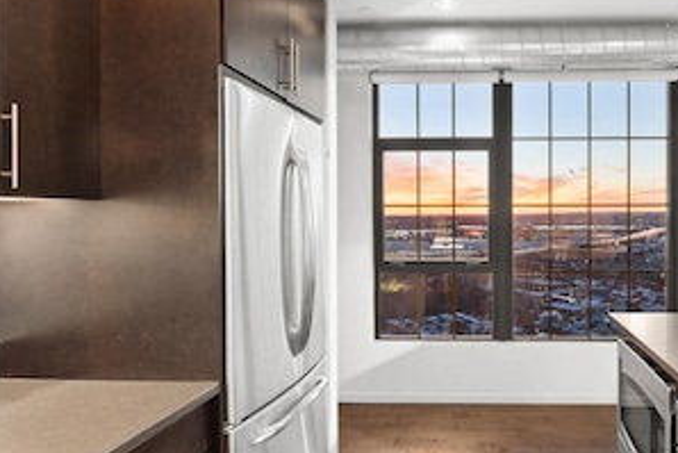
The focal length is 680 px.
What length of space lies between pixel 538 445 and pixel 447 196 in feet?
6.23

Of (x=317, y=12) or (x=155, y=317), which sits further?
(x=317, y=12)

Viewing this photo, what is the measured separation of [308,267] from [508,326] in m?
2.68

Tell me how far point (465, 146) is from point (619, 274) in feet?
4.89

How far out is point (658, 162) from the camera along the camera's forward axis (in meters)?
4.69

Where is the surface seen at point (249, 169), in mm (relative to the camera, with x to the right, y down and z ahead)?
(-258, -173, 2178)

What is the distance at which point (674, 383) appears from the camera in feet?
6.47

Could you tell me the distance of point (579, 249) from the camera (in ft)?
15.8

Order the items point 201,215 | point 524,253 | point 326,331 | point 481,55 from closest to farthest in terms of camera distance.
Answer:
1. point 201,215
2. point 326,331
3. point 481,55
4. point 524,253

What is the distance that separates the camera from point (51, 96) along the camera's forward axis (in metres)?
1.94

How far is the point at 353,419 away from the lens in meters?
4.65

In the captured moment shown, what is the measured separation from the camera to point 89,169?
209cm

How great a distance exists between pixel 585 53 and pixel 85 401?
330cm

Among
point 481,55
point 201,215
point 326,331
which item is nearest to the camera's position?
point 201,215

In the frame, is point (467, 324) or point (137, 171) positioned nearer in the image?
point (137, 171)

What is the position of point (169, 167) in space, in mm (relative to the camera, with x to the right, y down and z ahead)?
(-465, -168, 2081)

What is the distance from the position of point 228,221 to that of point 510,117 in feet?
10.9

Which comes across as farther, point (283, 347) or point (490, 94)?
point (490, 94)

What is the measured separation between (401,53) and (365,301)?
184 cm

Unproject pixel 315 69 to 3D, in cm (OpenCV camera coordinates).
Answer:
(-8, -66, 296)

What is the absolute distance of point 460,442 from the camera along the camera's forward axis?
13.4 ft

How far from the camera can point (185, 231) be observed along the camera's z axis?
2.07 metres

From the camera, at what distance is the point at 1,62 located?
1770 mm
